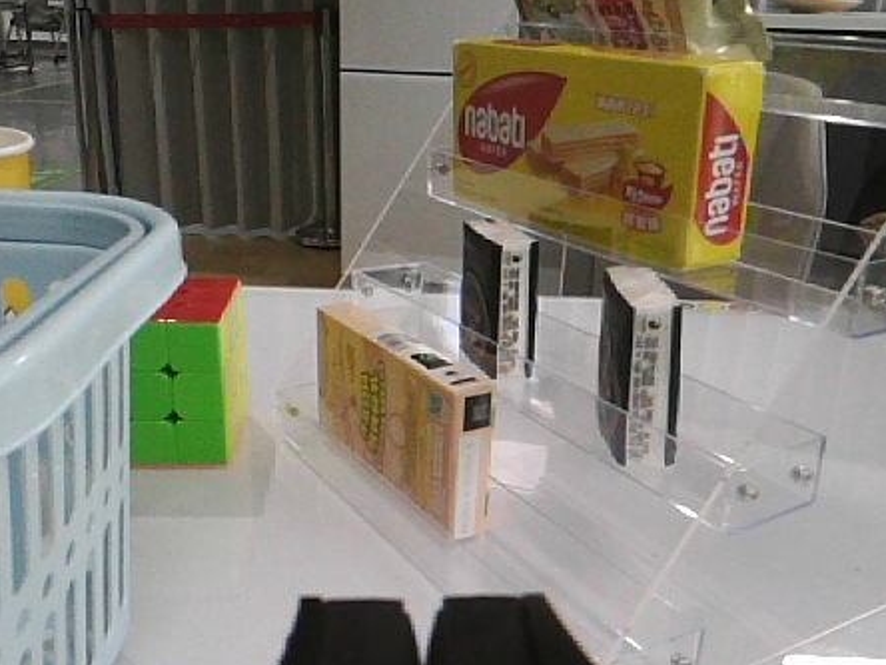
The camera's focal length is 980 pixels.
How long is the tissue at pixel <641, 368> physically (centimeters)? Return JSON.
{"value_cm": 8.4}
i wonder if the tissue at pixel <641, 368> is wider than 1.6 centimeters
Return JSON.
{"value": true}
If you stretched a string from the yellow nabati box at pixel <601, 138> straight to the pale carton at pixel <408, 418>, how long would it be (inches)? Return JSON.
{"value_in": 6.7}
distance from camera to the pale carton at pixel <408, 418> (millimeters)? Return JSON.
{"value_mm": 516}
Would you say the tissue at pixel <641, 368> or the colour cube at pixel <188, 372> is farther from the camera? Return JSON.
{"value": "colour cube"}
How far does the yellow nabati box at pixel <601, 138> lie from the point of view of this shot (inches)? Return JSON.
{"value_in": 19.0}
